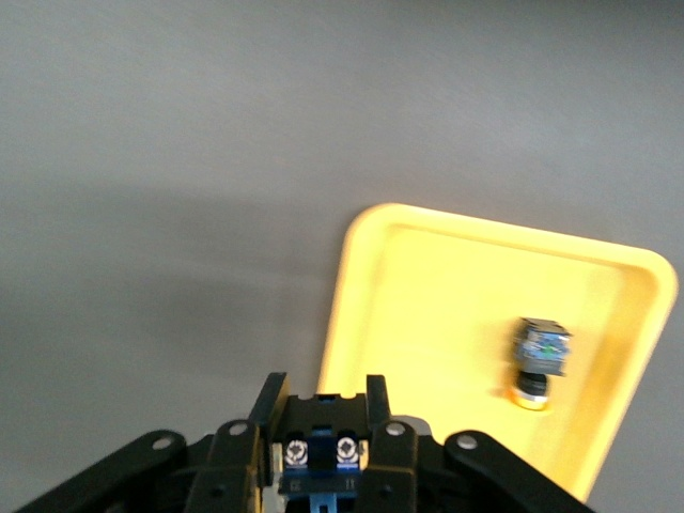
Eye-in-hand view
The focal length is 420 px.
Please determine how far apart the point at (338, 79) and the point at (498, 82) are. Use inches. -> 4.8 inches
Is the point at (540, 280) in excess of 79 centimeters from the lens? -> No
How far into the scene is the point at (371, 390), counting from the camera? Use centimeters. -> 14.4 centimeters
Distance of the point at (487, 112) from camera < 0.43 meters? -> Yes
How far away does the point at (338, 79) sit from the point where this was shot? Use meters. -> 0.319 meters
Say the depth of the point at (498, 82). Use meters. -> 0.315 meters
